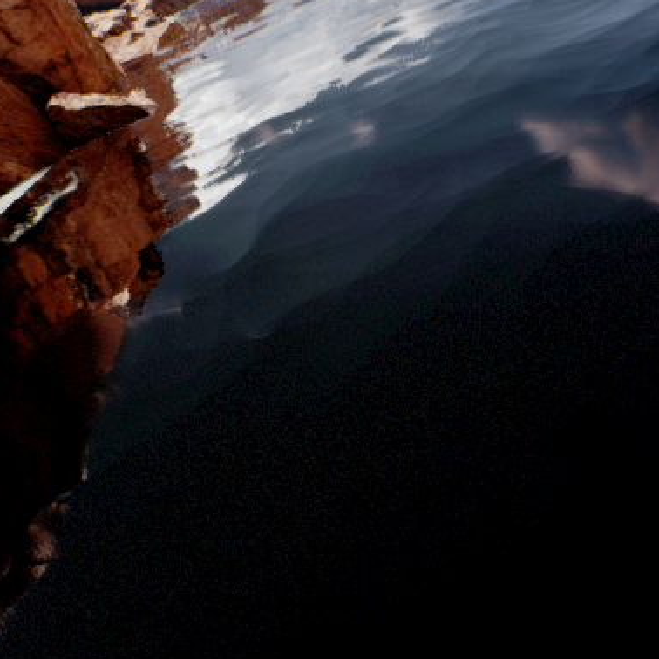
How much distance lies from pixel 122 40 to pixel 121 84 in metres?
21.3

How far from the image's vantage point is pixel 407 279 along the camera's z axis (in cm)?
1203

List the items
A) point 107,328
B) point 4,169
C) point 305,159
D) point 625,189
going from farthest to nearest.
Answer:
point 4,169
point 305,159
point 107,328
point 625,189

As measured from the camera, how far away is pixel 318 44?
34.6m

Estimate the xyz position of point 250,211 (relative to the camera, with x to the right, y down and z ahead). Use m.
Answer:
(-2.49, -3.77, 17.52)

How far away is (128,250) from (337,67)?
1684cm

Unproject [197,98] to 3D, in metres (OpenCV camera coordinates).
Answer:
(-7.98, -14.09, 32.93)

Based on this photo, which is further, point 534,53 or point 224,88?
point 224,88

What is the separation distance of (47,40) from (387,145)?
32.3 metres

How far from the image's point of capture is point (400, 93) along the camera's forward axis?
21.9 m

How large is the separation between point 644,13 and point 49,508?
82.4 ft

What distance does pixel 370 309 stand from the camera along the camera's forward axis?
1168 centimetres

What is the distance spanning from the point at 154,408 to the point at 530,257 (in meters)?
8.22

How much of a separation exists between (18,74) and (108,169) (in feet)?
55.3

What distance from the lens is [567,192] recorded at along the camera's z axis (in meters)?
12.6

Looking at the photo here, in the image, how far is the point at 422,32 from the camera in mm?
28529

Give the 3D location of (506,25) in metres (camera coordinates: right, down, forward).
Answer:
(8.44, -14.46, 24.60)

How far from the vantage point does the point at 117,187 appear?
78.5 feet

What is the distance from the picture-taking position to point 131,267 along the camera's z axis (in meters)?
17.1

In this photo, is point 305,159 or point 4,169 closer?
point 305,159

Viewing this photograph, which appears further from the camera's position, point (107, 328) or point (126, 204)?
point (126, 204)

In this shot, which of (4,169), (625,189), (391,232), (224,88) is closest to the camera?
(625,189)

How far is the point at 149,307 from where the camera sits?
14.8m
